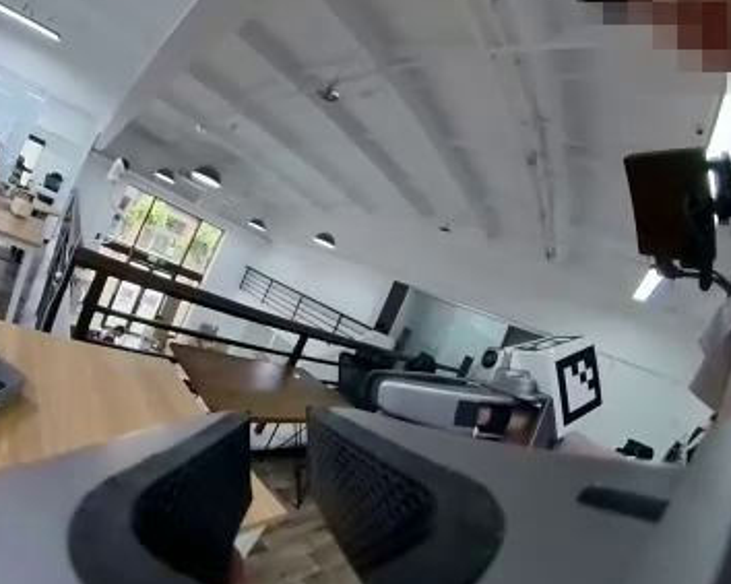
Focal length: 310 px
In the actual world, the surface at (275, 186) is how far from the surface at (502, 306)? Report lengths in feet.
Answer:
17.9
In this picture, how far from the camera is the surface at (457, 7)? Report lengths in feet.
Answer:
6.0
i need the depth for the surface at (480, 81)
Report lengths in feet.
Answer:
8.4
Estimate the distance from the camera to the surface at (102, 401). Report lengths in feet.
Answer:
2.1
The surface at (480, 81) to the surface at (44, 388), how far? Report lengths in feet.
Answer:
11.6
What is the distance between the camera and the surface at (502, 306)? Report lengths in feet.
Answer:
19.9
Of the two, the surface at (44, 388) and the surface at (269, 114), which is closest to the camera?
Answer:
surface at (44, 388)
